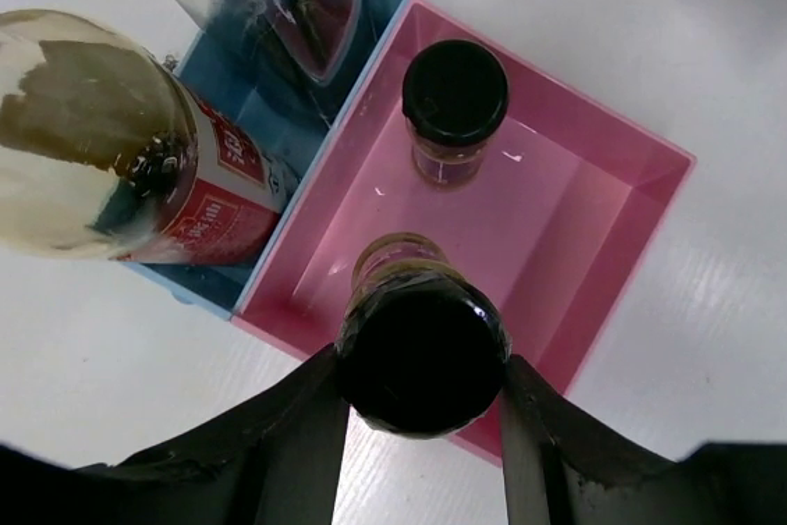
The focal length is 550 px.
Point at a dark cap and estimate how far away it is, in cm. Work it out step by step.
Position in the image: (456, 80)
Opposite edges: (403, 93), (507, 93)
Size in the image = 507 - 403 = 104 px
Real size ≈ 3.9 cm
Distance = focal length × real size / size in the image = 550 × 3.9 / 104 = 20.6 cm
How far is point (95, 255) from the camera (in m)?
0.147
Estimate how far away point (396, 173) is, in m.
0.309
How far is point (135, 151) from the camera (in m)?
0.141
